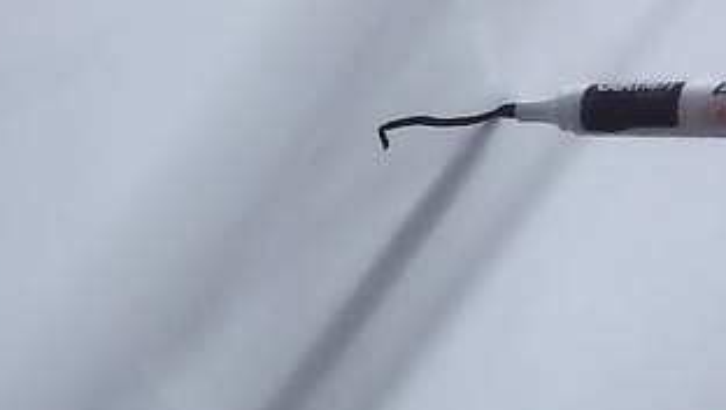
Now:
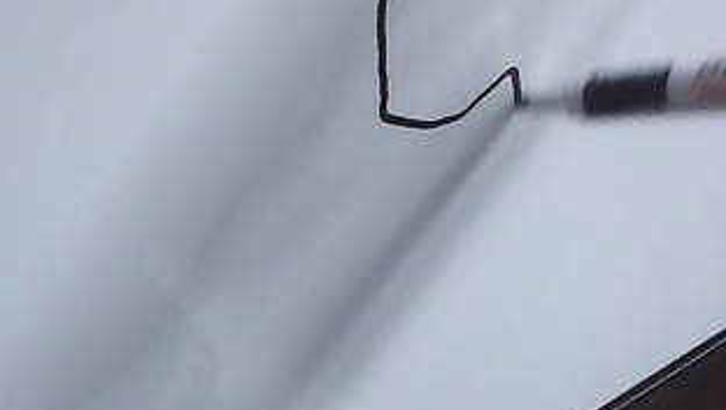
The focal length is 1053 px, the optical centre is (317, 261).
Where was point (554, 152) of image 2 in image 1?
[546, 282]
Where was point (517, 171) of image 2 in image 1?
[511, 301]
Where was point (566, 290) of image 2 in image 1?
out of view
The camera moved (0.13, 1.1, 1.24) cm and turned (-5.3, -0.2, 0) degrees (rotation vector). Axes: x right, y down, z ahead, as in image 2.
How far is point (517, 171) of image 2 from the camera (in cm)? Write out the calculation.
In image 1: (511, 301)
Lens distortion: small
Corrected for the turn = (511, 301) rotated by (5.3, 0.2, 0) degrees = (515, 204)
Shift in y = 204 − 171 = 33 px
Pixels from centre = 204 − 261 = -57 px
Depth = (focal length × move down − pixels from centre × move ahead) ÷ shift = (1053 × 1.1 − (-57) × 1.24) ÷ 33 = (1158.3 − (-70.68)) ÷ 33 = 1228.98 ÷ 33 = 37.2 cm
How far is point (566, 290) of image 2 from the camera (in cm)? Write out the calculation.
In image 1: out of view, so can't triangulate
Depth ≈ 44.6 cm
